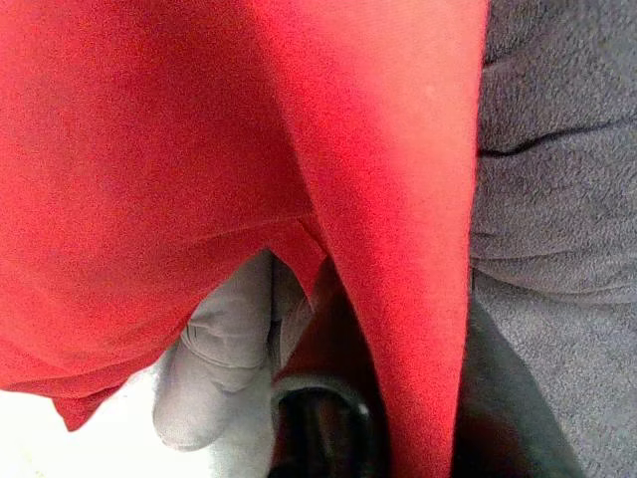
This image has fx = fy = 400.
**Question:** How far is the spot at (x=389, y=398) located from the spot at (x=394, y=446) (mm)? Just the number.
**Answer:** 6

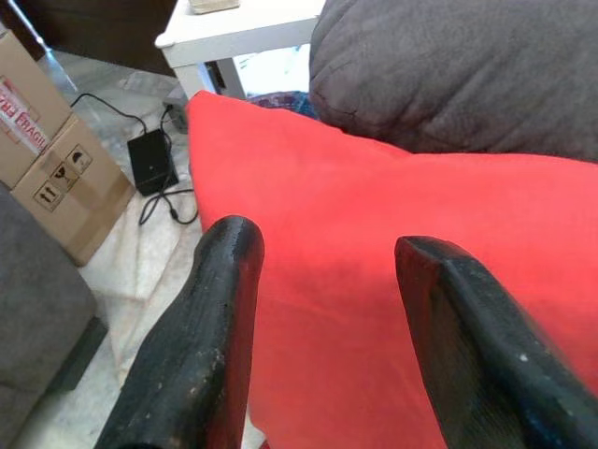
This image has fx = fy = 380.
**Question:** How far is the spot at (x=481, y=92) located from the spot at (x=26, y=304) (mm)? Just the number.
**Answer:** 658

